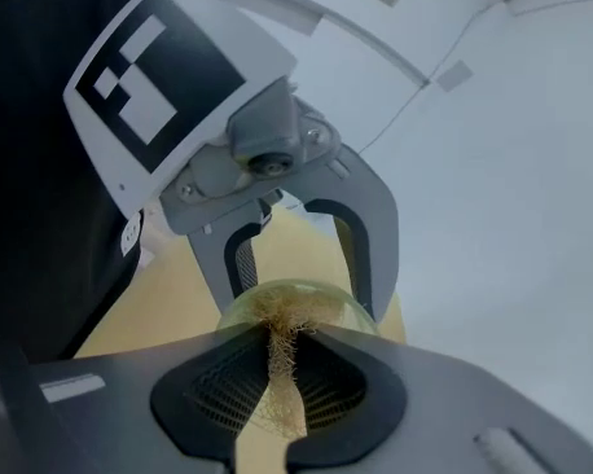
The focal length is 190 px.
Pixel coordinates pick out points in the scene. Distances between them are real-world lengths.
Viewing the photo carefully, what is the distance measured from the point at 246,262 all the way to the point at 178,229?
5.2 cm

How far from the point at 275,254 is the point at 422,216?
0.56 metres

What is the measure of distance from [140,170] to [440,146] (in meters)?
0.99

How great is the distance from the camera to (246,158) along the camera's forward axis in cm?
7.8

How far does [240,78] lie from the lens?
6.5 centimetres

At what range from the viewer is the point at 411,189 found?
2.518 ft

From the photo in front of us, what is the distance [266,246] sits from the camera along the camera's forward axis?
417mm

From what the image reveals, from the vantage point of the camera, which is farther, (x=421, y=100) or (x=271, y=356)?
(x=421, y=100)

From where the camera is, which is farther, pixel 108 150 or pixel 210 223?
pixel 210 223

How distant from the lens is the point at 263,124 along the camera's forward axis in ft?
0.24

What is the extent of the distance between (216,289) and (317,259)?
1.237ft

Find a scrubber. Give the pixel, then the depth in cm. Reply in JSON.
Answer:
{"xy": [281, 352], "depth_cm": 8.1}

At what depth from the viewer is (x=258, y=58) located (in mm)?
62

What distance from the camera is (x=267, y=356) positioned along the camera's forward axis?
82 millimetres

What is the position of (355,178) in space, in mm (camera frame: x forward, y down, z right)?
(108, -33, 34)

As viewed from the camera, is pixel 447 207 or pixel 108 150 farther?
pixel 447 207

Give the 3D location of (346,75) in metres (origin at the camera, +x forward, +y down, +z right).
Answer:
(0.856, -0.864, 0.289)

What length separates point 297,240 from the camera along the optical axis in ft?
1.62
